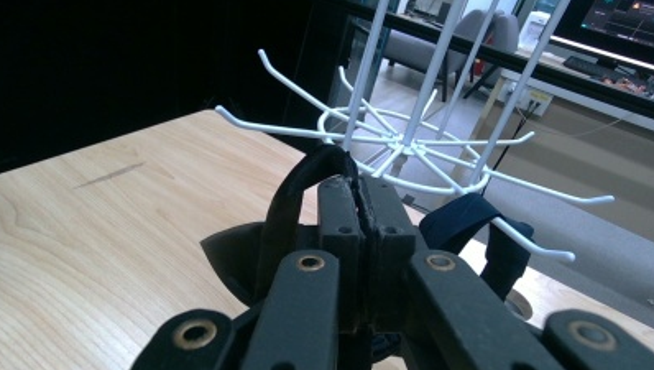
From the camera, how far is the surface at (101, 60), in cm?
That's 106.5 cm.
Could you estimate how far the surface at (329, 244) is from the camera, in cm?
Estimated at 7.9 cm.
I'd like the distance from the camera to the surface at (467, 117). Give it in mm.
2888 mm.
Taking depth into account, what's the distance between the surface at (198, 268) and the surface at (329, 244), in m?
~0.308 m
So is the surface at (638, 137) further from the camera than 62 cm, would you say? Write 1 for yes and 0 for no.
1
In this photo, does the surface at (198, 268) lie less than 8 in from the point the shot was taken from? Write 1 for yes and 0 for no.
0
